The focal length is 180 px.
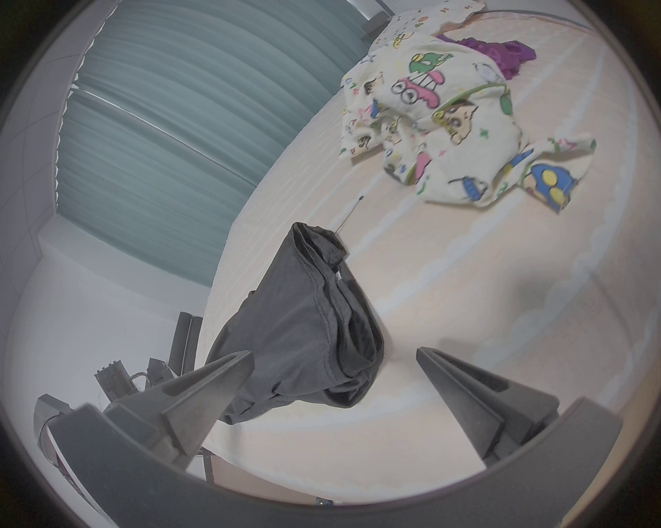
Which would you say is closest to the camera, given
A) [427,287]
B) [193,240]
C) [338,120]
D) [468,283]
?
[468,283]

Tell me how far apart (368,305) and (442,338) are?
2.74 inches

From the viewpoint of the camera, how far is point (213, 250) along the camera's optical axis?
1866 mm

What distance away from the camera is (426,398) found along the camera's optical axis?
0.095 metres

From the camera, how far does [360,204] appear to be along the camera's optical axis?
23.4cm

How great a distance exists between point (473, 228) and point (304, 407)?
235 millimetres

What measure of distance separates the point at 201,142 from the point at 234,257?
1222mm

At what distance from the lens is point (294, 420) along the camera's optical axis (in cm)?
16.1

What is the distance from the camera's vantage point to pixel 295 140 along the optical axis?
949mm

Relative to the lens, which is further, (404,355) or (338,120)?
(338,120)

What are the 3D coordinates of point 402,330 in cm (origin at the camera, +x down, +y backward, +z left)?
(5.2, -13.0, -5.7)

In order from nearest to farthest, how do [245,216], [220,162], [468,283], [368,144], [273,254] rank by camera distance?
[468,283]
[368,144]
[273,254]
[245,216]
[220,162]

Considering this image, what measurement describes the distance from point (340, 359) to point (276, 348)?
11.5cm

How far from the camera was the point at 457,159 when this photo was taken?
0.106 m

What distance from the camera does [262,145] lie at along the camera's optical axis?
1251 millimetres

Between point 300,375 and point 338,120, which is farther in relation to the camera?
point 338,120

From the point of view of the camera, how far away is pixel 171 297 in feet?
5.659

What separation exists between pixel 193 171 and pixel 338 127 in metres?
1.512

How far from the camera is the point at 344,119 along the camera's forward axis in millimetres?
302

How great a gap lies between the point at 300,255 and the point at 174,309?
241.7cm

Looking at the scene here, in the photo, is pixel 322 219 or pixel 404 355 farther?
pixel 322 219

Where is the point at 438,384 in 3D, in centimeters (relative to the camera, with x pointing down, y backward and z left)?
(5.6, -6.6, -5.1)

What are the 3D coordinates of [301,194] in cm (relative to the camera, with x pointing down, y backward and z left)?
(-17.1, -41.4, 7.0)
